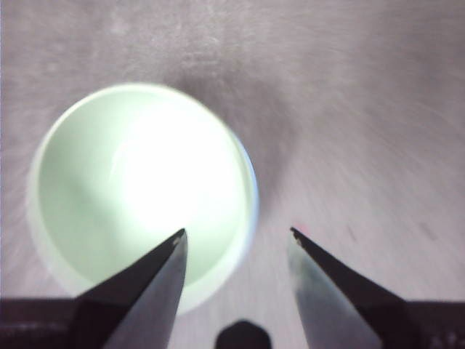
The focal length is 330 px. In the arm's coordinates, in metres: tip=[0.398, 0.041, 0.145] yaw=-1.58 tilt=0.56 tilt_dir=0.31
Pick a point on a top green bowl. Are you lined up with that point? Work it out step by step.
Top green bowl: pixel (145, 185)
Spot straight below the gripper: (268, 232)
Error right in the image ≈ -0.097 m
Error up in the image ≈ 0.036 m
Image right, in the arm's axes = (cos(yaw), sin(yaw)) = (cos(-1.58), sin(-1.58)) = (-0.009, -1.000)
Image up, in the arm's axes = (-sin(yaw), cos(yaw)) = (1.000, -0.009)
Move = error right × image right + error up × image up = -0.097 × (-0.009, -1.000) + 0.036 × (1.000, -0.009) = (0.037, 0.097) m
Goal = tip + move = (0.398, 0.041) + (0.037, 0.097) = (0.435, 0.138) m
Length of the move = √(0.037² + 0.097²) = 0.104 m
Lined up (within 0.02 m)? 0.104 ≥ 0.02, so no
